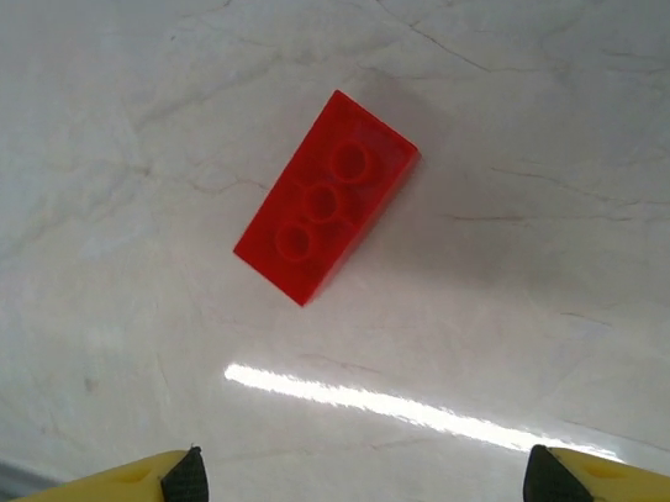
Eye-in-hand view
A ruler laid along the red curved lego would read about 0.06 m.
The true width of the red curved lego is 0.03 m.
The red curved lego appears at a camera distance of 0.16 m.
